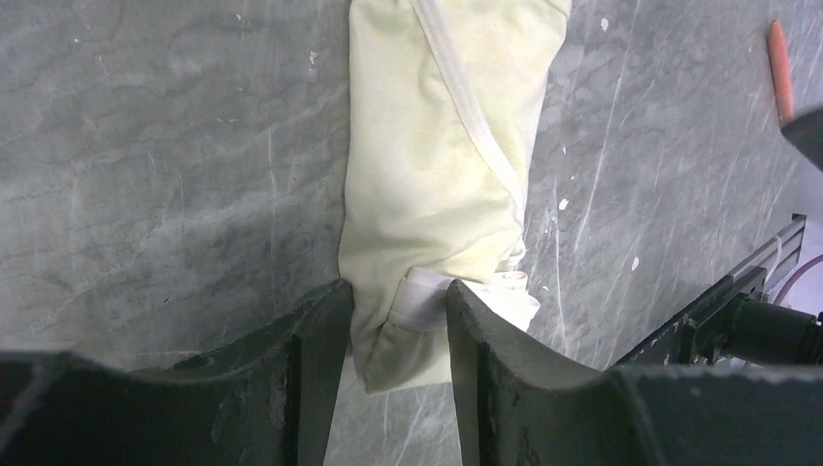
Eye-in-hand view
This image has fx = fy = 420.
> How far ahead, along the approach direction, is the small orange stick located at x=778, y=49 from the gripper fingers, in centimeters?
around 27.5 cm
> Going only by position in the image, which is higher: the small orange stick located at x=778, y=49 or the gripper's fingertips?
the small orange stick located at x=778, y=49
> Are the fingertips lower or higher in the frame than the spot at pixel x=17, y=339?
higher
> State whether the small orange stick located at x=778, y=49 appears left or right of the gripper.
right
